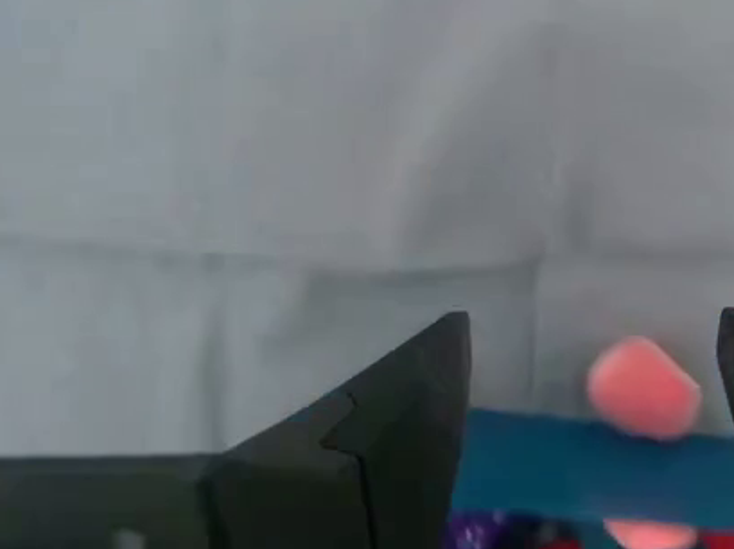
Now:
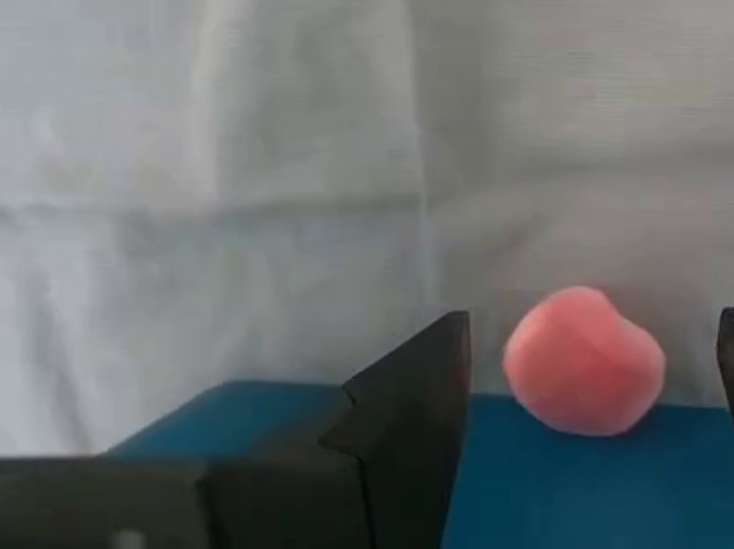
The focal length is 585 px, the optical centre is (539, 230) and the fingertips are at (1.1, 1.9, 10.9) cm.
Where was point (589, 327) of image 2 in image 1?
[648, 365]
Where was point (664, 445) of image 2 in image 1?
[690, 459]
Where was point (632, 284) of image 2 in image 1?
[674, 339]
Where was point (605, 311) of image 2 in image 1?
[657, 354]
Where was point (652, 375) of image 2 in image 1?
[686, 404]
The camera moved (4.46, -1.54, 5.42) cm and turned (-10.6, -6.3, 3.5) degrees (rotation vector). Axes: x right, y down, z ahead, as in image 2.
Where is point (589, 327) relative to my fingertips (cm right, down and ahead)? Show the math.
In image 1: (648, 365)
Lens distortion: small
With the camera's turn undone = (648, 365) rotated by (10.6, 6.3, -3.5) degrees = (718, 248)
Shift in x = 718 - 589 = 129 px
Pixels from centre = 718 - 539 = 179 px
Depth = (focal length · move right - pixels from centre · move ahead) / shift = (585 · 4.46 - 179 · 5.42) / 129 = (2609.1 - 970.18) / 129 = 1638.92 / 129 = 12.7 cm
Right of the camera = (x - centre x) · depth / focal length = (589 - 539) · 12.7 / 585 = 1.1 cm
Down from the camera = (y - centre y) · depth / focal length = (327 - 230) · 12.7 / 585 = 2.1 cm
Offset = (right, down, depth) - fingertips = (1.1, 2.1, 12.7) - (1.1, 1.9, 10.9) = (0.0, 0.2, 1.8) cm
Between the fingers? no
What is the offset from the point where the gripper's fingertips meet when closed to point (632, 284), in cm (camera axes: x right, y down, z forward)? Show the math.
In image 1: (674, 339)
Lens distortion: small
With the camera's turn undone = (674, 339) rotated by (10.6, 6.3, -3.5) degrees = (744, 221)
Shift in x = 744 - 632 = 112 px
Pixels from centre = 744 - 539 = 205 px
Depth = (focal length · move right - pixels from centre · move ahead) / shift = (585 · 4.46 - 205 · 5.42) / 112 = (2609.1 - 1111.1) / 112 = 1498 / 112 = 13.4 cm
Right of the camera = (x - centre x) · depth / focal length = (632 - 539) · 13.4 / 585 = 2.1 cm
Down from the camera = (y - centre y) · depth / focal length = (284 - 230) · 13.4 / 585 = 1.2 cm
Offset = (right, down, depth) - fingertips = (2.1, 1.2, 13.4) - (1.1, 1.9, 10.9) = (1.0, -0.7, 2.5) cm
Between the fingers? no
